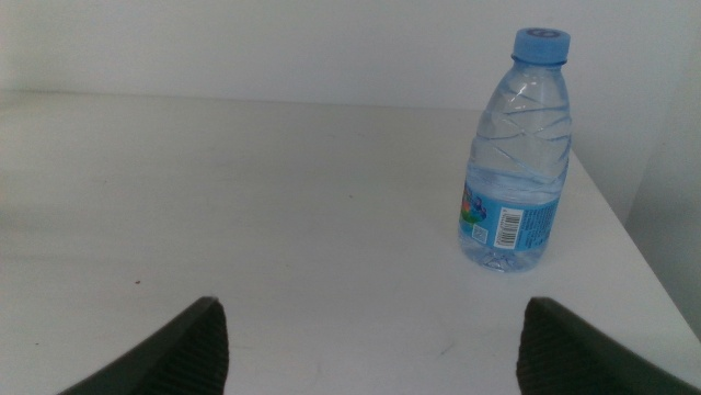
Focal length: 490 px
Operator: Current distance from fingertips to the bottle (meters)?
Robot: 0.232 m.
Operator: how much distance between gripper fingers and the blue cap
(in meters)
Robot: 0.233 m.
